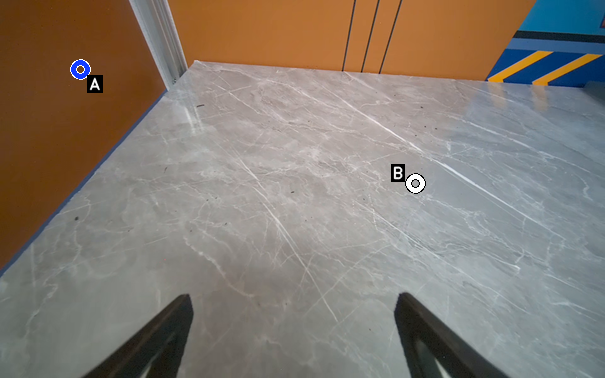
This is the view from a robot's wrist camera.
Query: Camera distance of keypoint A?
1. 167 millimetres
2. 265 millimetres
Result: 2. 265 millimetres
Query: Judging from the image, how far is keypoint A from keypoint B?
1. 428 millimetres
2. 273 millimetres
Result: 1. 428 millimetres
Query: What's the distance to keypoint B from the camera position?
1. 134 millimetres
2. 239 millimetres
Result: 2. 239 millimetres
